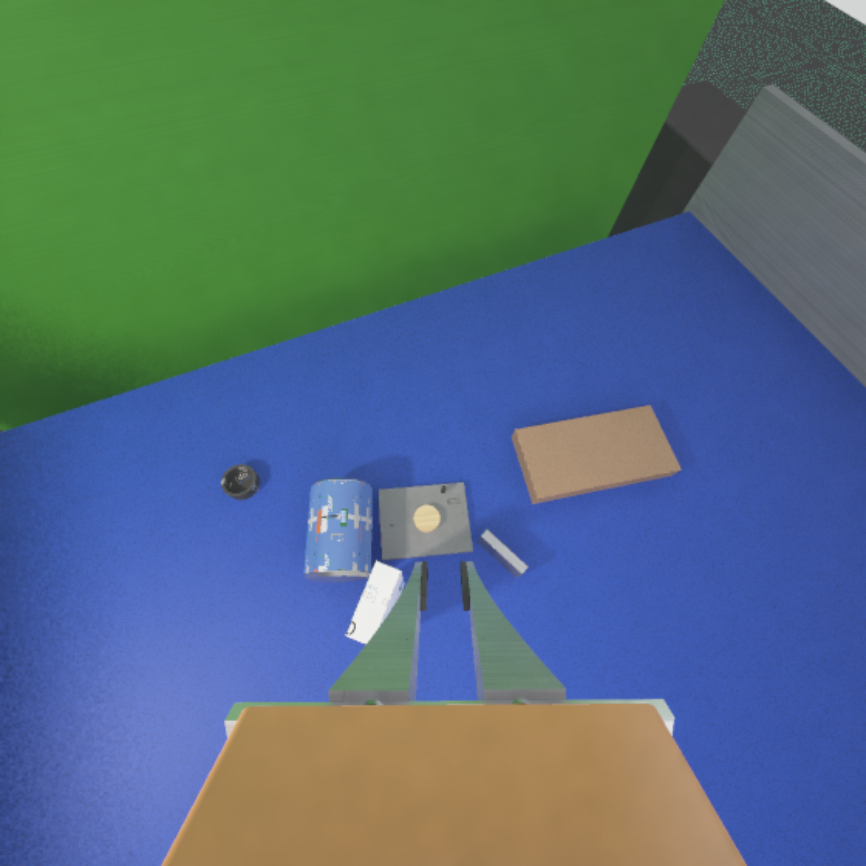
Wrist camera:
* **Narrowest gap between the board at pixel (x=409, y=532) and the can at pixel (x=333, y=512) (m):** 0.015 m
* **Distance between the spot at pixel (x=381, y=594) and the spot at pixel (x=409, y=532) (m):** 0.152 m
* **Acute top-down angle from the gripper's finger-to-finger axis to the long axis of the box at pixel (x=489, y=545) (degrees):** 44 deg
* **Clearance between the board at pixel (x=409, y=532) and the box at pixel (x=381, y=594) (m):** 0.019 m
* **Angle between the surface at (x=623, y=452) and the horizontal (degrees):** 0 deg
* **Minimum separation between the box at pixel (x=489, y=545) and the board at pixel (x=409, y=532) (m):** 0.007 m
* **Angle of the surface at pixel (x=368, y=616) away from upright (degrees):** 90 deg
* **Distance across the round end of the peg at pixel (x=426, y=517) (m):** 0.033 m
